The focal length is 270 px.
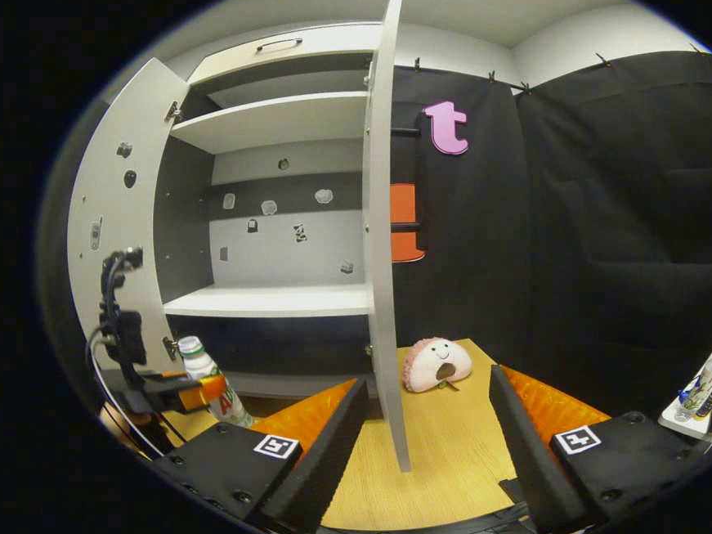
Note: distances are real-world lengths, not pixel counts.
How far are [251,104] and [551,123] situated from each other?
122.3 centimetres

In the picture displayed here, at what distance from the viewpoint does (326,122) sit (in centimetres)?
59.8

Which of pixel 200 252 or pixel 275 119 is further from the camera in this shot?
pixel 200 252

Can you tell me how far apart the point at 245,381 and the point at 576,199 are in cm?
136.6

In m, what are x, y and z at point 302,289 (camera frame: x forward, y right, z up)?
(0.681, -0.143, -0.067)

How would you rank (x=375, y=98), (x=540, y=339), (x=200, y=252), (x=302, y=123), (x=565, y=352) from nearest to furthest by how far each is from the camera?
(x=375, y=98), (x=302, y=123), (x=200, y=252), (x=565, y=352), (x=540, y=339)

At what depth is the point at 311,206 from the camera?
78.2 centimetres

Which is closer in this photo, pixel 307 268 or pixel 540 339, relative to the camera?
pixel 307 268

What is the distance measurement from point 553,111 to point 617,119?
0.37 m

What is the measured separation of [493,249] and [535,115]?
843 mm

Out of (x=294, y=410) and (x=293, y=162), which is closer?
(x=294, y=410)

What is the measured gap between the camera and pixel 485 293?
3.341ft

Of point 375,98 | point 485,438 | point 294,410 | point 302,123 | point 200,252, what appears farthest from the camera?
point 200,252

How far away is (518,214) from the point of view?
98.6 cm

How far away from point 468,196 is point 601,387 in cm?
113.0

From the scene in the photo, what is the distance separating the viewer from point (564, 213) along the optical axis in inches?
31.87

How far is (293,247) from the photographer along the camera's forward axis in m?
0.79

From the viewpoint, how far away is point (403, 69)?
0.92m

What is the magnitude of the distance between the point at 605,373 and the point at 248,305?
1272 mm

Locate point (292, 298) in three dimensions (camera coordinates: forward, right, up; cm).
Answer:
(57.8, -14.7, -8.0)

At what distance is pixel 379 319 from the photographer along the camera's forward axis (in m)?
0.22

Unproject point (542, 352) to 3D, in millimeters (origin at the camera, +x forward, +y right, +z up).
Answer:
(955, 866, -488)

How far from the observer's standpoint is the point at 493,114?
3.083ft
